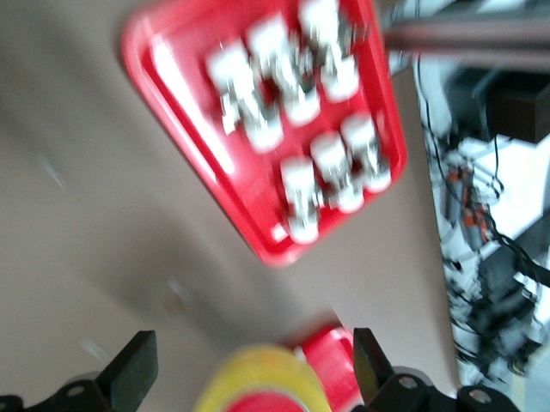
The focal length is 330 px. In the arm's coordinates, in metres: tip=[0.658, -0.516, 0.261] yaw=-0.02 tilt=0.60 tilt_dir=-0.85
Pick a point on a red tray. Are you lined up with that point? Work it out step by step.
Red tray: pixel (170, 38)
Where the gripper would land if lowered vertically: (168, 160)
Offset right in the image ≈ 0.023 m
Offset up in the image ≈ 0.123 m
Image right, in the arm's axes = (cos(yaw), sin(yaw)) = (cos(-0.02), sin(-0.02)) = (1.000, -0.020)
Image up, in the arm's axes = (-sin(yaw), cos(yaw)) = (0.020, 1.000)
Move = offset right × image right + offset up × image up = 0.023 × (1.000, -0.020) + 0.123 × (0.020, 1.000) = (0.025, 0.123) m
Target = tip + move = (0.658, -0.516) + (0.025, 0.123) = (0.683, -0.393) m
Length of the move = √(0.025² + 0.123²) = 0.126 m
Lined up (within 0.02 m)? 0.126 ≥ 0.02, so no
